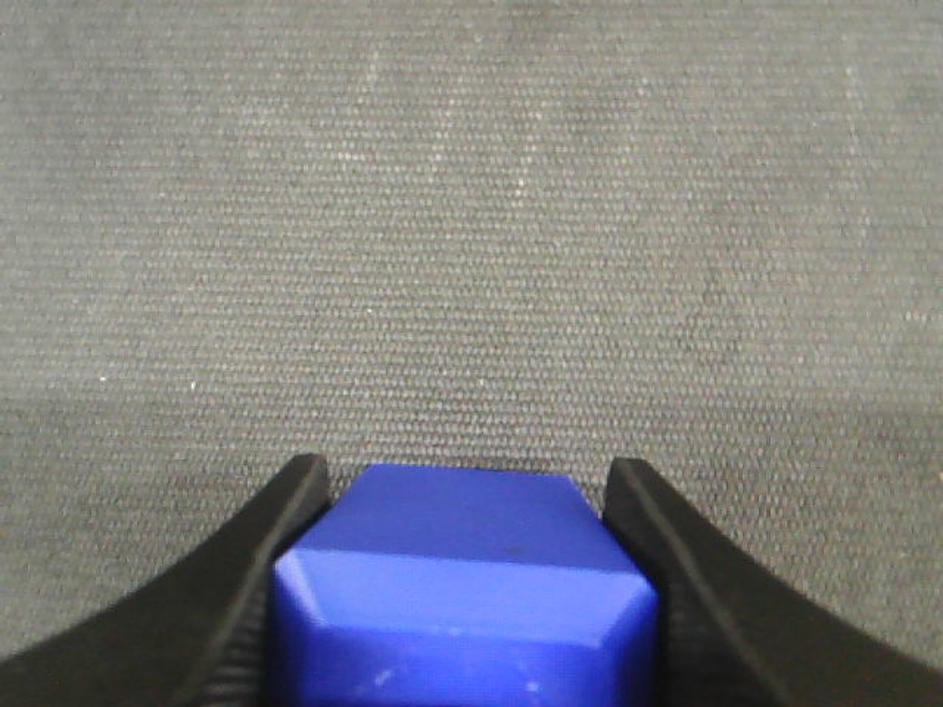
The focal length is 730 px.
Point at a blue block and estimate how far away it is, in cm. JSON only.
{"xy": [450, 588], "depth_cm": 8.4}
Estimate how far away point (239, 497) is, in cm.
16.4
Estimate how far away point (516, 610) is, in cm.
8.3
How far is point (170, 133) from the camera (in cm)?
16.8
